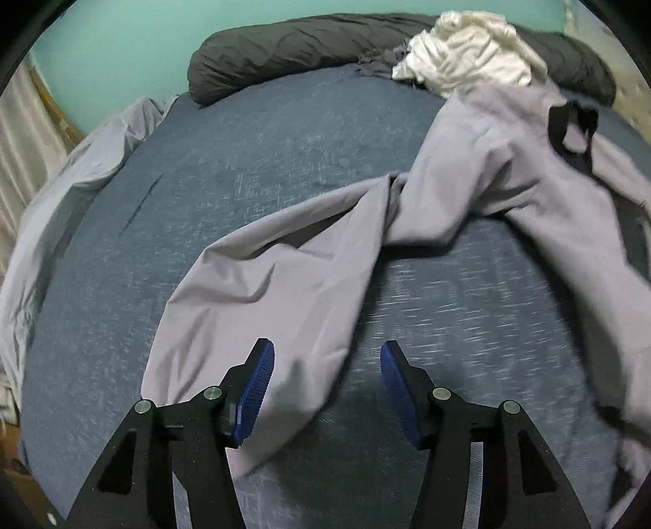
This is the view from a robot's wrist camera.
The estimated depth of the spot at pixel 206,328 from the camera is 179 millimeters.
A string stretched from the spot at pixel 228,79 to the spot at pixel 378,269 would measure 771 millimeters.
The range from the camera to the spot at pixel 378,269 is 198 millimeters.
